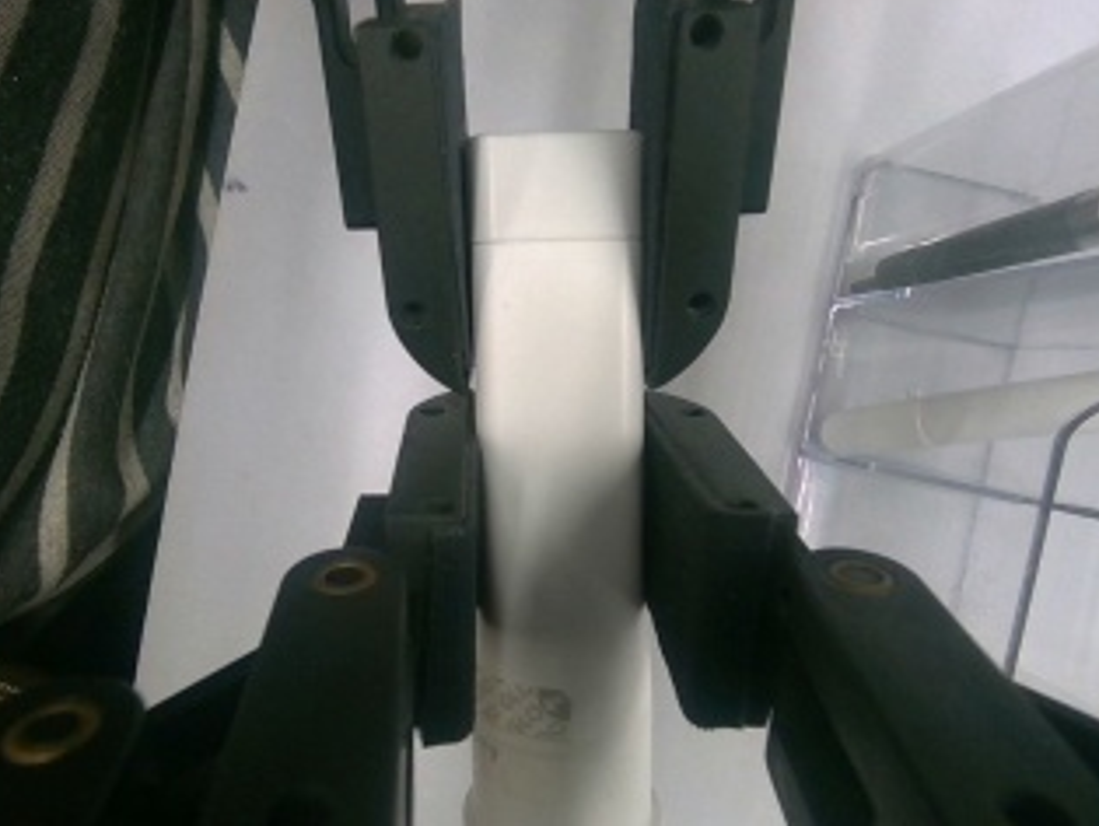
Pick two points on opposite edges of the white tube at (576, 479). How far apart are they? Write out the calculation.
True size ≈ 1.5 cm
Endpoints: (488, 479), (638, 479)
Size in pixels = 638 − 488 = 150 px
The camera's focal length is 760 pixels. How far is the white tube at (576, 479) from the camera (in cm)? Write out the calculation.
Depth = focal length × true size ÷ size in pixels = 760 × 1.5 ÷ 150 = 7.6 cm
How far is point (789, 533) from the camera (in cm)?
7.1
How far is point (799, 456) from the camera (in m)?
0.210
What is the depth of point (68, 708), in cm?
5.7
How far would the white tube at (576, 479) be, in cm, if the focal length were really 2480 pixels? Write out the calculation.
Depth = focal length × true size ÷ size in pixels = 2480 × 1.5 ÷ 150 = 24.8 cm
